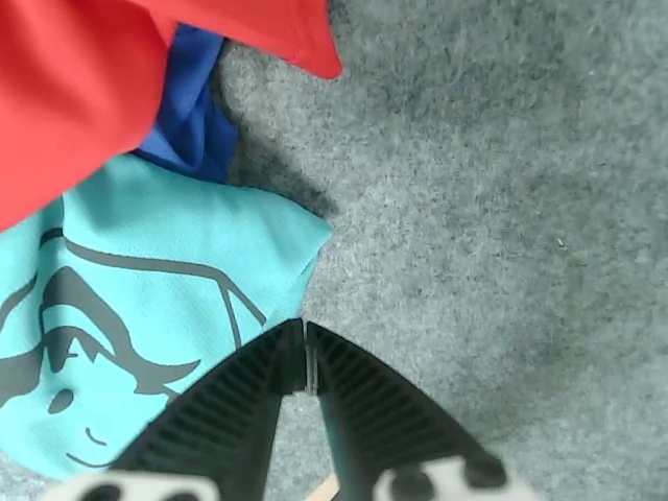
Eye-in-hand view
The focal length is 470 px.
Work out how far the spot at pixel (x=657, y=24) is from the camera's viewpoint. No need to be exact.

roughly 0.18 m

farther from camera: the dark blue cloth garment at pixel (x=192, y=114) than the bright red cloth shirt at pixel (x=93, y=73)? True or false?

true

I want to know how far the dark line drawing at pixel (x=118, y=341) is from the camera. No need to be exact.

roughly 0.17 m

